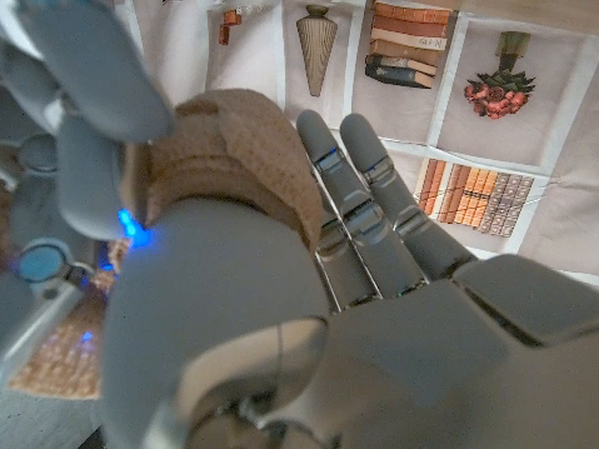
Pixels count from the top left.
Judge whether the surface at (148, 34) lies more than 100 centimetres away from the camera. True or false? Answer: False.
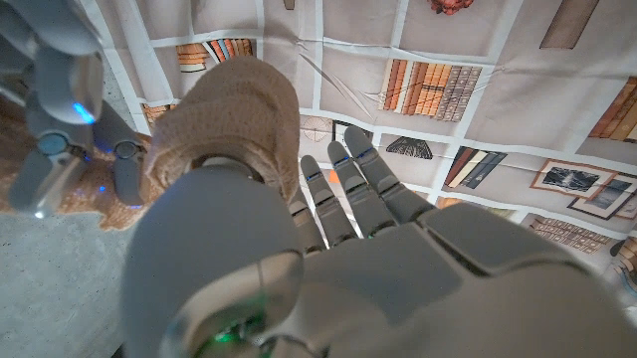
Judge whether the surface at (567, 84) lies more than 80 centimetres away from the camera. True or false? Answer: False.
